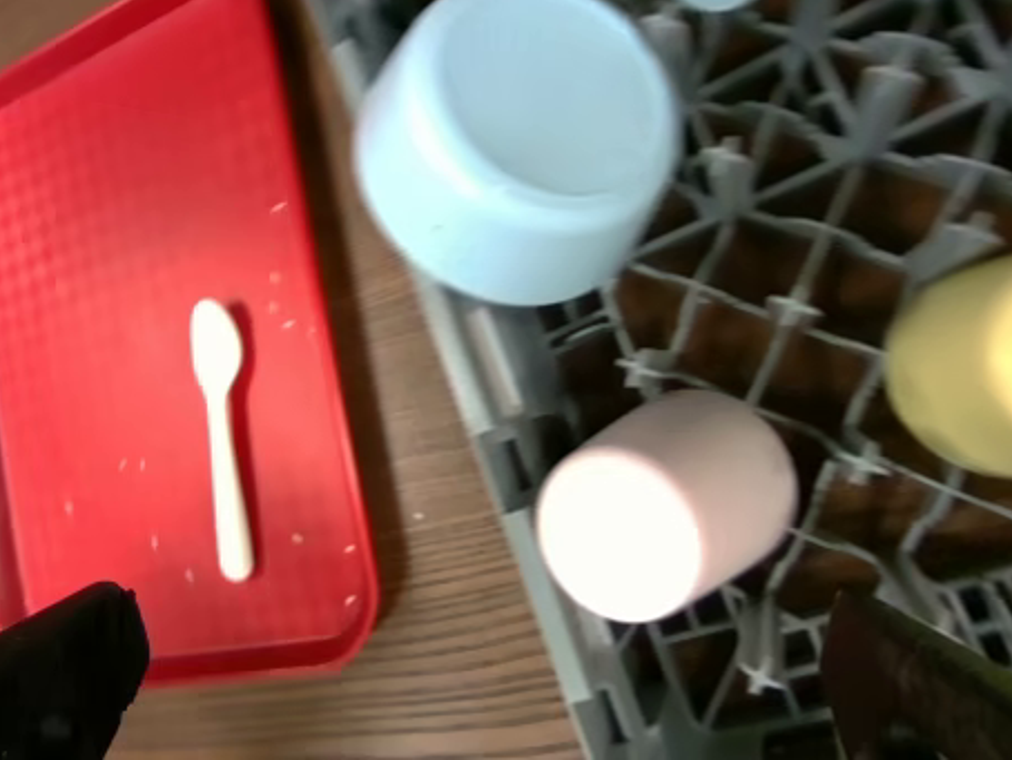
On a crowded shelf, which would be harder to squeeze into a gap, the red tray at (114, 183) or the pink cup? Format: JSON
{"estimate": "the red tray"}
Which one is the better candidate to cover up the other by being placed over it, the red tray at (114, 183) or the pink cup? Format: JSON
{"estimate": "the red tray"}
